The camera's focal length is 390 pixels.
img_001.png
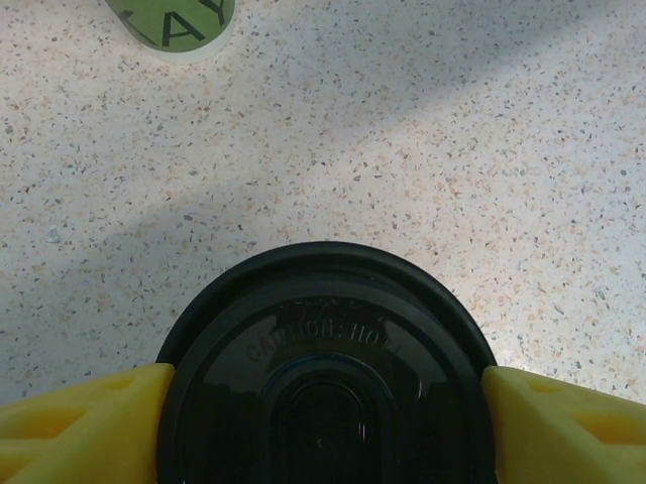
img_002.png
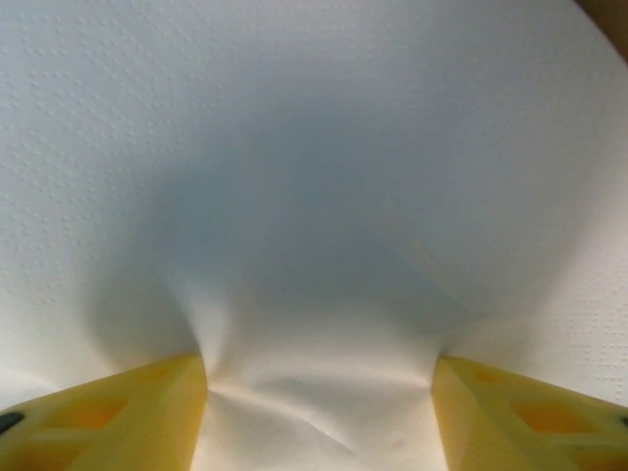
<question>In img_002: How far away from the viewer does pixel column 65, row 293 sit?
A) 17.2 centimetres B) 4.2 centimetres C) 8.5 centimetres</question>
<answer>C)</answer>
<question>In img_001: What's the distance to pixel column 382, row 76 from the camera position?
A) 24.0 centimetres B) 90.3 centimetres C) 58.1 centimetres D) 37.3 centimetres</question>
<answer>A)</answer>
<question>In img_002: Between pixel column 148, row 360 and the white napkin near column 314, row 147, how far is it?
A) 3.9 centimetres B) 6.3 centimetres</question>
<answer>B)</answer>
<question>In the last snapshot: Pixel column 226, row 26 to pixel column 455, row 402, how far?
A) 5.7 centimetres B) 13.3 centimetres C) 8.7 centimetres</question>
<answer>C)</answer>
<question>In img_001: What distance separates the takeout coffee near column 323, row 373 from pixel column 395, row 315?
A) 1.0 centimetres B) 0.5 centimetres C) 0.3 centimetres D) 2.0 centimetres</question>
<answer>D)</answer>
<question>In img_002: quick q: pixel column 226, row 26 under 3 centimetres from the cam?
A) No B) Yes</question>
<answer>A)</answer>
